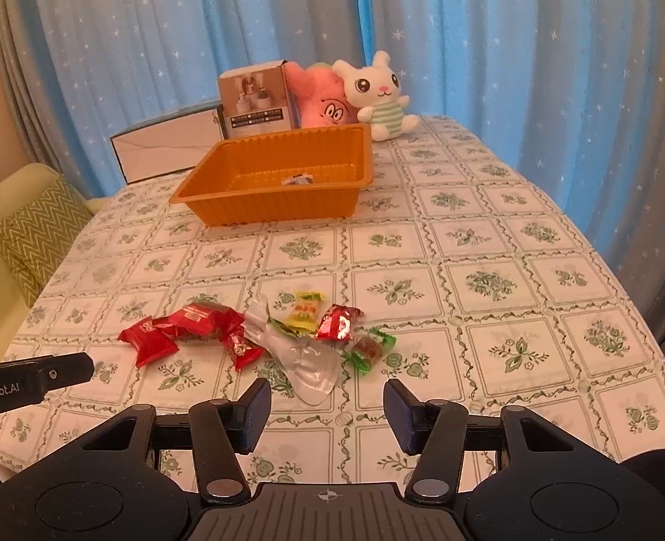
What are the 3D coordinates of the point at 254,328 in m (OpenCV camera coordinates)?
(-0.070, 0.051, 0.306)

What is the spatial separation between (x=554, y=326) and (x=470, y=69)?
0.775 m

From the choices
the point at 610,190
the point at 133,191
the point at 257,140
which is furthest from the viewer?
the point at 610,190

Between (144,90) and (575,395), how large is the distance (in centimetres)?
133.3

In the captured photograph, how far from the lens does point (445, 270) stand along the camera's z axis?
361mm

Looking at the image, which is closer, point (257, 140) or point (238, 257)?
point (238, 257)

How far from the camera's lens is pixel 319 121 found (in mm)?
654

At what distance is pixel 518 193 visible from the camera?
0.477 metres

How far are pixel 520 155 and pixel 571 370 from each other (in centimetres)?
83.3

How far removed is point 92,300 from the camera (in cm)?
40.2

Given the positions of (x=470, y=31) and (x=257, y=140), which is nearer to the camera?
(x=257, y=140)

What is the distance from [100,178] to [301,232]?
4.352 ft

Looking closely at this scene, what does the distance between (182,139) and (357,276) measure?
53.9 centimetres

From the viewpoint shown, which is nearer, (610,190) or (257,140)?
(257,140)

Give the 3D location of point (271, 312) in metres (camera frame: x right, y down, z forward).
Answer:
(-0.060, 0.041, 0.344)

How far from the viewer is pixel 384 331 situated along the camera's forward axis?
1.010 ft

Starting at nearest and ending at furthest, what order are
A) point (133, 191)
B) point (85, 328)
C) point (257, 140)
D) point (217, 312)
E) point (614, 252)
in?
point (217, 312) < point (85, 328) < point (257, 140) < point (133, 191) < point (614, 252)

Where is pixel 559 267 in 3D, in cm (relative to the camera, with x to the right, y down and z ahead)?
(25.7, -0.8, 33.9)

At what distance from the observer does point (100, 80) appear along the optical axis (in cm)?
97.1

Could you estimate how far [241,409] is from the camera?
9.0 cm

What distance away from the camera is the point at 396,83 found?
631mm

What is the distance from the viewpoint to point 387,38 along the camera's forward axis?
715 millimetres

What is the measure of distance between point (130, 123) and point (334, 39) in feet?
2.719
